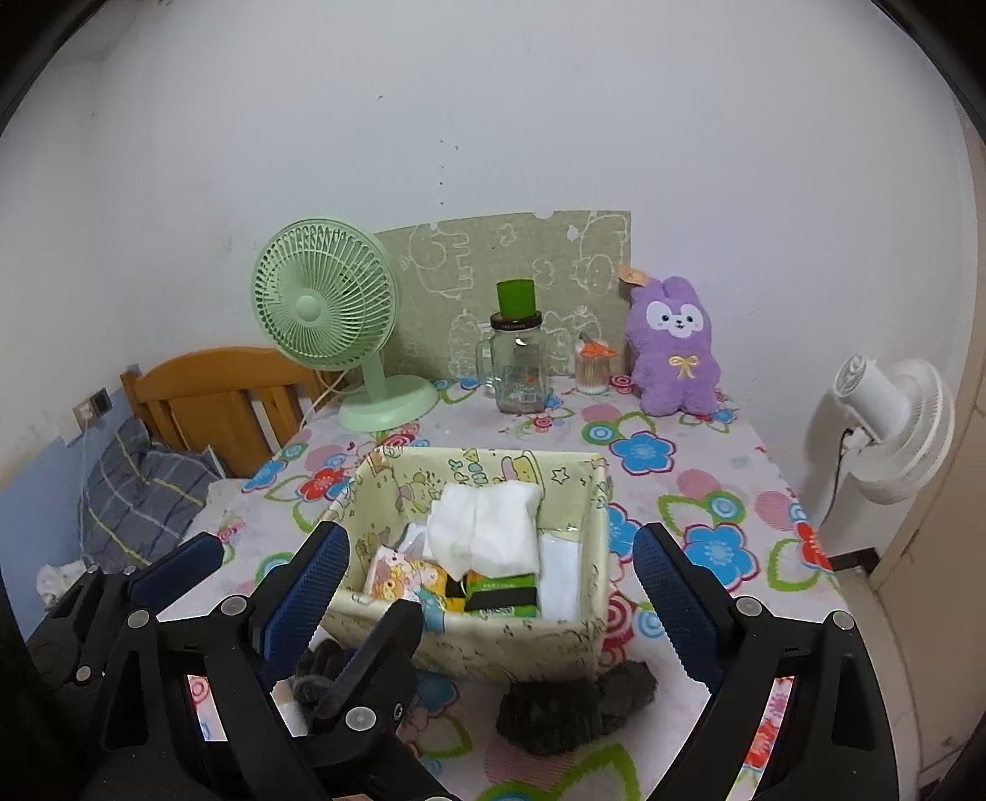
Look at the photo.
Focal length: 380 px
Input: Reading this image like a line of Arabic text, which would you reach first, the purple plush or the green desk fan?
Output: The purple plush.
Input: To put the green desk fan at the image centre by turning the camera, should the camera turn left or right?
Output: Left.
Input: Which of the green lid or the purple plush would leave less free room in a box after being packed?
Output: The purple plush.
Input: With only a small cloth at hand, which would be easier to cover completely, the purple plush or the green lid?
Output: The green lid.
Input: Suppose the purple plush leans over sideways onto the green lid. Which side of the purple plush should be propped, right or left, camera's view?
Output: Left.
